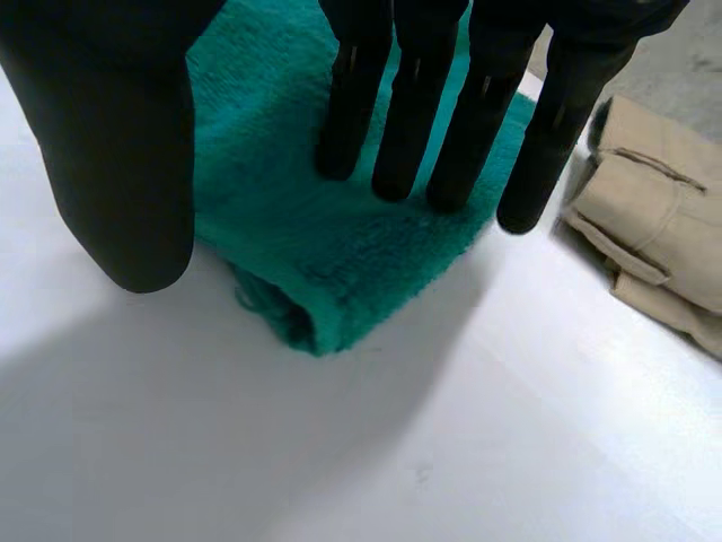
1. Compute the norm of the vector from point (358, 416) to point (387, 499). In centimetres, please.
2.1cm
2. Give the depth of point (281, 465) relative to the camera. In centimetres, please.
10.2cm
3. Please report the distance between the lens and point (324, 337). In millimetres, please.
119mm
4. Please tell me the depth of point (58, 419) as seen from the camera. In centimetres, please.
9.0cm
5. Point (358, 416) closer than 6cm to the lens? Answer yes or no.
No
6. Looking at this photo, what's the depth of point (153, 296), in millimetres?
110mm
